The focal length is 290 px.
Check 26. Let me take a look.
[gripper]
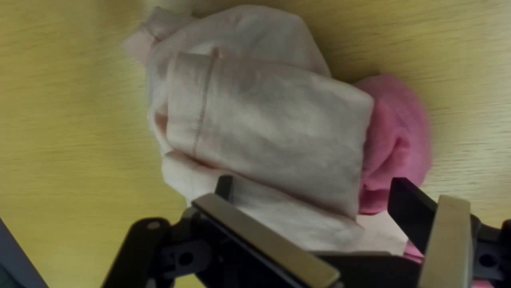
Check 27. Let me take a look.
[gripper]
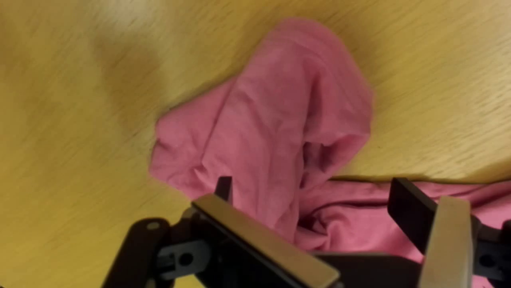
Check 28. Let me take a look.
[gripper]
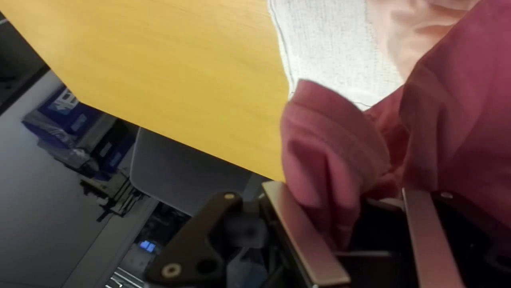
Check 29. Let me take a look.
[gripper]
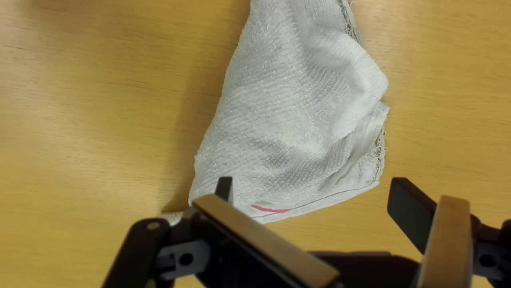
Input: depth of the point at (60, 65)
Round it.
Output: 36 centimetres
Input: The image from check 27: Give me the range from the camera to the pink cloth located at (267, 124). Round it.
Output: 21 centimetres
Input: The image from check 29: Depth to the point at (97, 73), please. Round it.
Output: 36 centimetres
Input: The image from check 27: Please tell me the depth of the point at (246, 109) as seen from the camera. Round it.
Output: 20 centimetres
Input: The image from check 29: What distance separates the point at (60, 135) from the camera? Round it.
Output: 40 centimetres
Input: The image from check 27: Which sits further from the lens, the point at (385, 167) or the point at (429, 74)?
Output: The point at (385, 167)
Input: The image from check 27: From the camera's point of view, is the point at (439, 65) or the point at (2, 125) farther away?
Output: The point at (2, 125)
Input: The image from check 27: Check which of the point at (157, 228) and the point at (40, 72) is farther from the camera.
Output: The point at (40, 72)
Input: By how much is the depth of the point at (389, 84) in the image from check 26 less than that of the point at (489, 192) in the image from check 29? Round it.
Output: 24 centimetres
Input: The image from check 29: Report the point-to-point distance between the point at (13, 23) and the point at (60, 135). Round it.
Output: 14 centimetres
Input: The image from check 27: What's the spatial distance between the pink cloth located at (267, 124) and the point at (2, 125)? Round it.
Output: 26 centimetres
